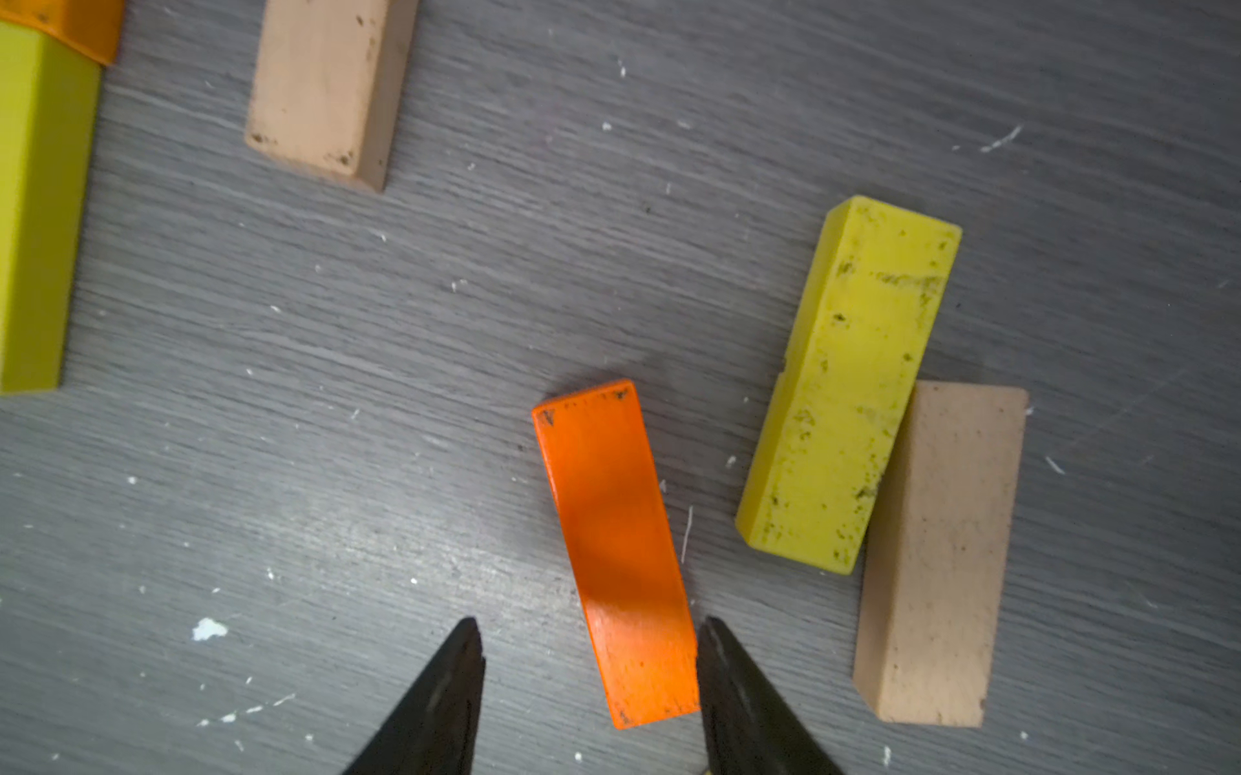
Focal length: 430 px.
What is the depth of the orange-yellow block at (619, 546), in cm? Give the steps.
Actual size ~ 8.8 cm
Edges: (581, 393), (663, 718)
Apparent size = sqrt((663 - 581)**2 + (718 - 393)**2) = 335 px
Distance from the camera = focal length * actual size / apparent size = 430 * 8.8 / 335 = 11.3 cm
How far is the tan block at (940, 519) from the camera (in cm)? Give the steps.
Actual size ~ 8.9 cm
Edges: (912, 723), (959, 383)
Apparent size = sqrt((959 - 912)**2 + (723 - 383)**2) = 343 px
Distance from the camera = focal length * actual size / apparent size = 430 * 8.9 / 343 = 11.2 cm
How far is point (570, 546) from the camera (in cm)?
11.8
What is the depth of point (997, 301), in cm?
12.4
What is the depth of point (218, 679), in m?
0.142
